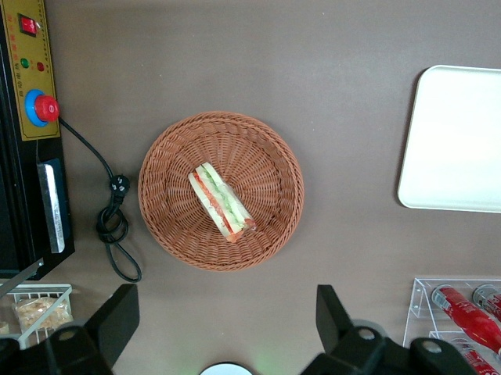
Tell me the sideways distance I'd have to cover to line up with the sandwich. In inches, please.
It comes to 1.4 inches left.
is the round reddish-brown wicker basket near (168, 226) left of the jaws
Yes
how far do the fingers have to go forward to get to the round reddish-brown wicker basket
In inches, please.
Roughly 16.1 inches.
How far must I push the gripper forward so the fingertips line up with the sandwich? In inches, please.
Something like 13.5 inches.
